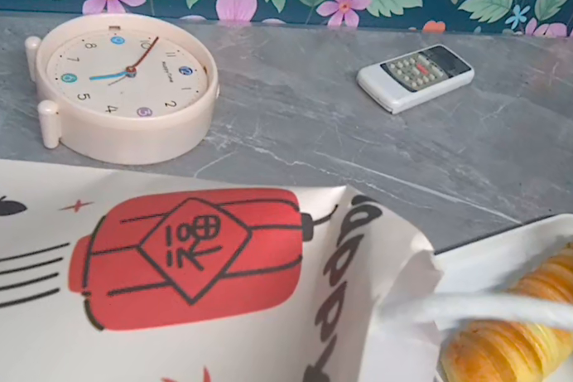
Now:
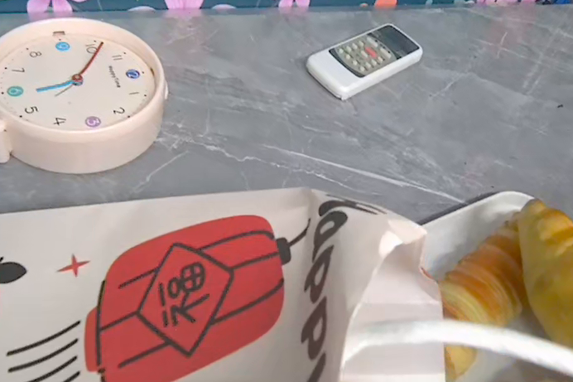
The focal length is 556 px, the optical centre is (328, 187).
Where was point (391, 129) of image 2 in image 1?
[443, 146]
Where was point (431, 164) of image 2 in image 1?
[485, 183]
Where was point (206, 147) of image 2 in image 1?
[255, 149]
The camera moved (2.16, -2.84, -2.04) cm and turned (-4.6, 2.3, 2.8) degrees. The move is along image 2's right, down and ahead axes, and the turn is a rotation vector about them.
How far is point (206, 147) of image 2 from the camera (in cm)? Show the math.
Same point in image 1: (255, 149)
Lens distortion: small
Corrected for the turn = (255, 149) rotated by (4.6, -2.3, -2.8) degrees = (229, 108)
Disparity in y = 108 - 147 = -39 px
Pixels from centre = 108 - 187 = -79 px
Depth = (focal length * move down - pixels from centre * move ahead) / disparity = (556 * (-2.84) - (-79) * (-2.04)) / (-39) = (-1579.04 - 161.16) / (-39) = -1740.2 / (-39) = 44.6 cm
